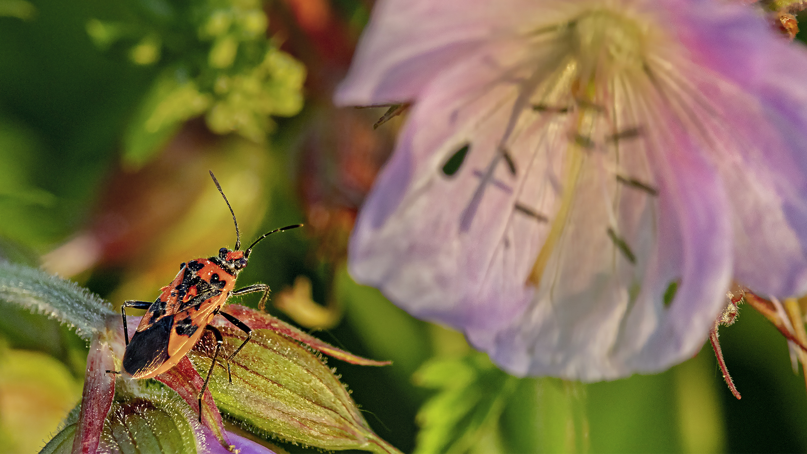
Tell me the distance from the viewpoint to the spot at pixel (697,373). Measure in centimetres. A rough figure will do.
8cm

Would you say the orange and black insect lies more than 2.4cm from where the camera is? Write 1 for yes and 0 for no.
1

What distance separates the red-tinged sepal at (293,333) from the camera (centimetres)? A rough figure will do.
6cm

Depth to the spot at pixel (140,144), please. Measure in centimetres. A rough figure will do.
8cm

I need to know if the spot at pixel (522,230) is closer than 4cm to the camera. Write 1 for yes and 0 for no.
0

